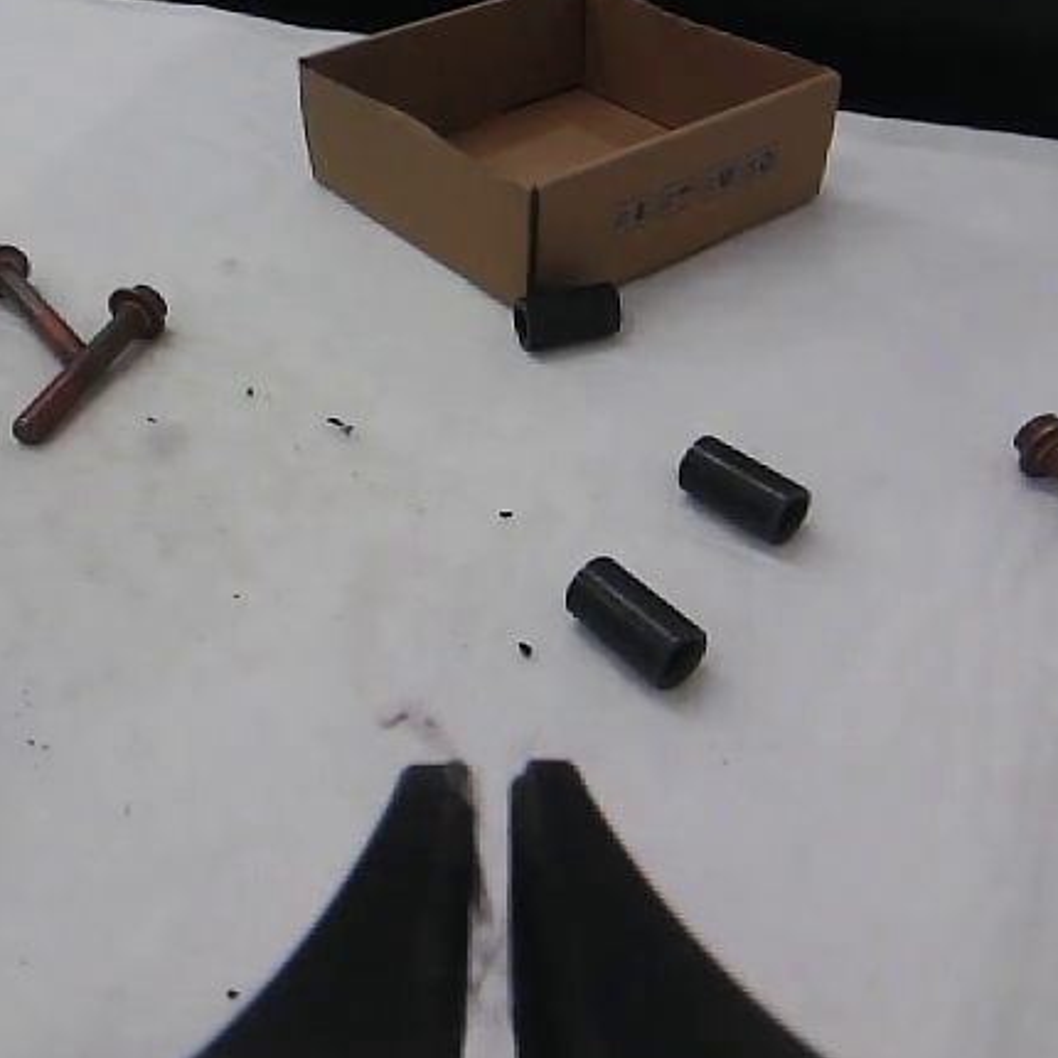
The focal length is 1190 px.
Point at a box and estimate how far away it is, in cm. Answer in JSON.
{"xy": [557, 134], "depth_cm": 51.3}
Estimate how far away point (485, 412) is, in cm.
36.5
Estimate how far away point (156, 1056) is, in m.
0.224
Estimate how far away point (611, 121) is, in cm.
52.1
